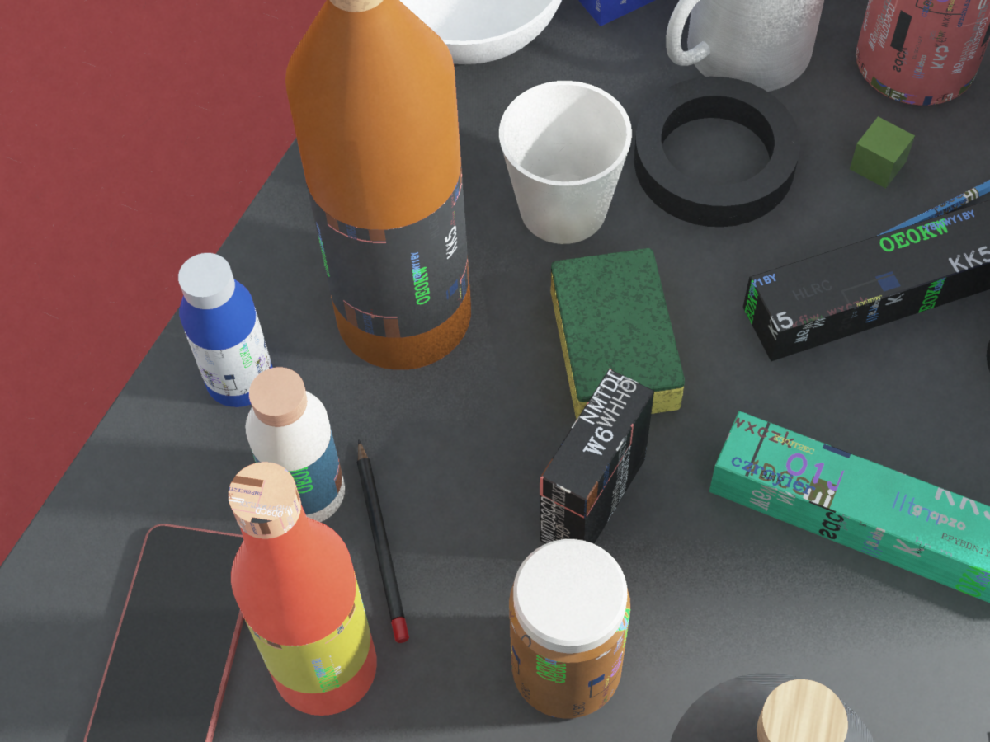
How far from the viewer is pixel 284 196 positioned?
3.448 feet

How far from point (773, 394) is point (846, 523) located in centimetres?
10.9

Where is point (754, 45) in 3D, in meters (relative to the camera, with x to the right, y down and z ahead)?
(0.176, -0.221, 1.044)

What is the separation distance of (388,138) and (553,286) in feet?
0.762

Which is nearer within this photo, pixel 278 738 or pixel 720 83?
pixel 278 738

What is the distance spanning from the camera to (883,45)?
104.2cm

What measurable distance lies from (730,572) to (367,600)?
214 millimetres

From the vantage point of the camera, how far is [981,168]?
104.8cm

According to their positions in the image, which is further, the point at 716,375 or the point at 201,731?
the point at 716,375

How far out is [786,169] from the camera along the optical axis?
3.353 ft

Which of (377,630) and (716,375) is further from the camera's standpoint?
(716,375)

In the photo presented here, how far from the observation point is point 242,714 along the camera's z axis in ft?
2.859

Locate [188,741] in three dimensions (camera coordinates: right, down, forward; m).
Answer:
(-0.170, 0.206, 0.856)

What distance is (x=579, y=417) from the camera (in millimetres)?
860

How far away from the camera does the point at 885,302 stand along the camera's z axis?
0.961 metres

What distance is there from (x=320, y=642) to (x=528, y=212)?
35.0 centimetres

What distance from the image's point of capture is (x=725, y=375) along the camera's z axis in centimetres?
97.3
